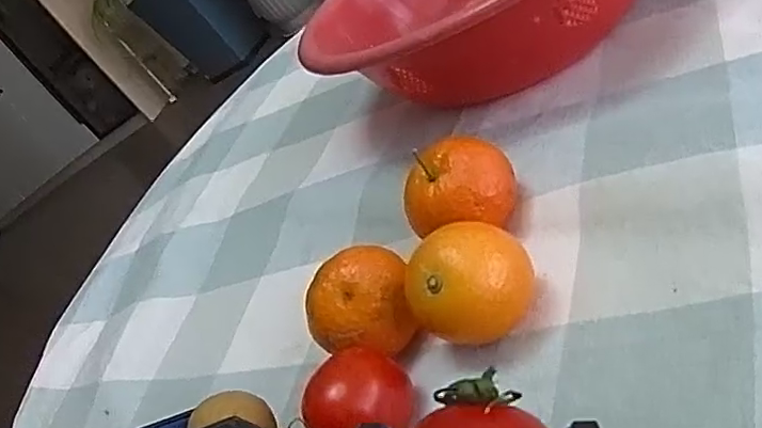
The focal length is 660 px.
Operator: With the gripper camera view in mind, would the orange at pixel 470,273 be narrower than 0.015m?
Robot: no
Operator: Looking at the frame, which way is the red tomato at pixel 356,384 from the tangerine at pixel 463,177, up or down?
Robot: down
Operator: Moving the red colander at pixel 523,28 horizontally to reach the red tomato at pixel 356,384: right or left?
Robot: left
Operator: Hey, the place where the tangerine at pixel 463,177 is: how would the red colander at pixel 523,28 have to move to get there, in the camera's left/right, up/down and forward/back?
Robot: left: 0.022m; down: 0.062m; back: 0.025m
